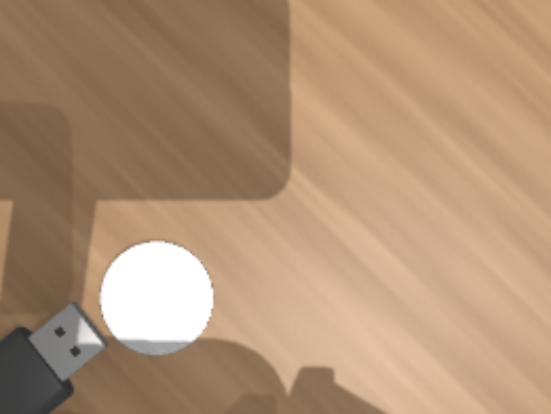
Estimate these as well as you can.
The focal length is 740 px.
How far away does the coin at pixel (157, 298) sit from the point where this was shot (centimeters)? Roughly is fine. 16 centimeters
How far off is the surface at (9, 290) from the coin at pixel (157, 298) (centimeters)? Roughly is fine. 3 centimeters
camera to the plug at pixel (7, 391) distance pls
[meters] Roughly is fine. 0.15 meters
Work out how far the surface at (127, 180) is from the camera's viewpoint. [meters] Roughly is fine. 0.16 meters
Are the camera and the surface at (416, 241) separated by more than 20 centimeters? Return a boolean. false
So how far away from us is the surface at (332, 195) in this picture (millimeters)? 165 millimeters
